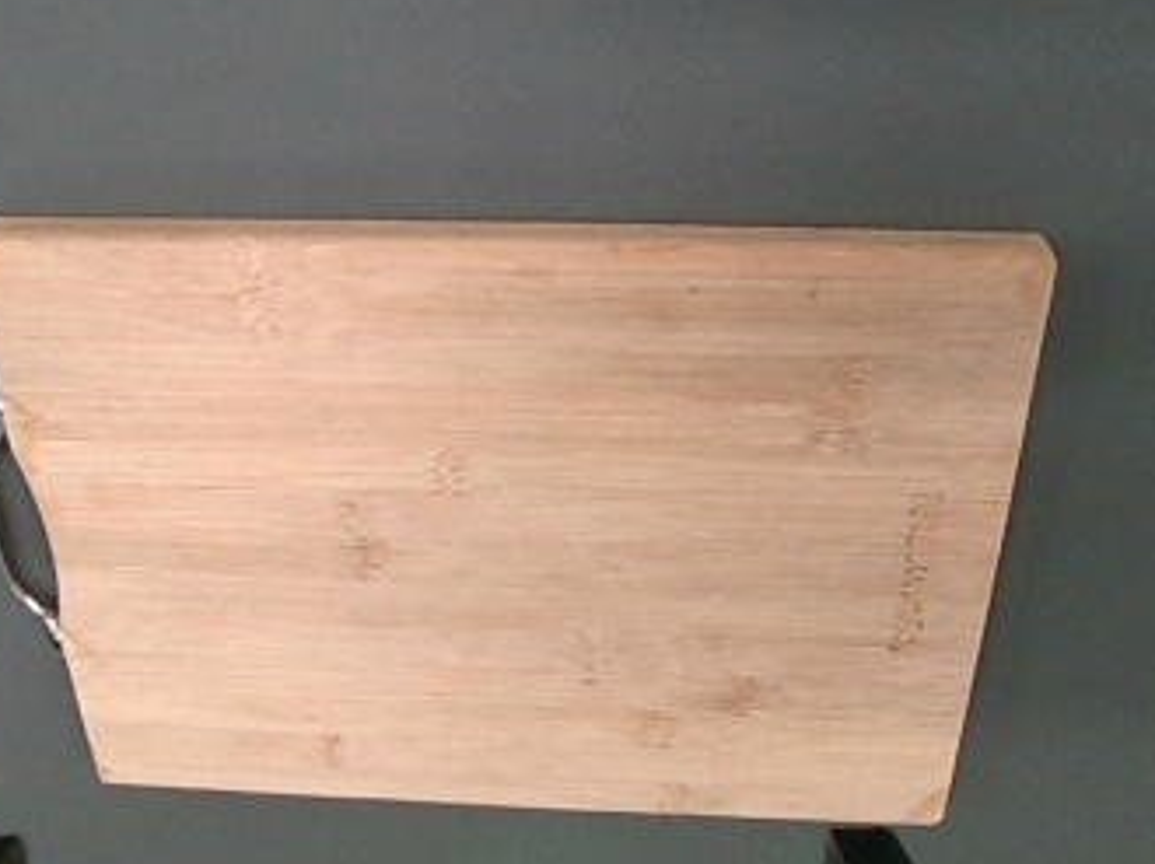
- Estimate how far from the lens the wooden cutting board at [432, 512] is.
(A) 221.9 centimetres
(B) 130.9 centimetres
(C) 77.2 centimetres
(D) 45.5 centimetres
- D
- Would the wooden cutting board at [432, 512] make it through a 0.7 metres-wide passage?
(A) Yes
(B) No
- A
